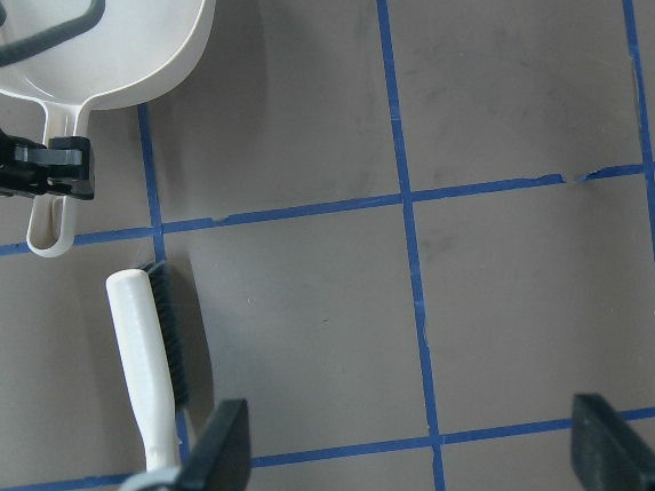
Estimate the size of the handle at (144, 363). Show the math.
Actual size ≈ 17.5 cm
Endpoints: (125, 270), (166, 466)
Apparent size = √((166 - 125)² + (466 - 270)²) = 200 px
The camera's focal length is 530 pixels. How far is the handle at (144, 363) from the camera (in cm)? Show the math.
Depth = focal length × actual size / apparent size = 530 × 17.5 / 200 = 46.4 cm
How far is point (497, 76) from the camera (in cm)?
51.4
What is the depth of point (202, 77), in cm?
51.2
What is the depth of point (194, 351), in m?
0.518
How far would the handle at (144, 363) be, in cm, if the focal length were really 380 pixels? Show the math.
Depth = focal length × actual size / apparent size = 380 × 17.5 / 200 = 33.2 cm
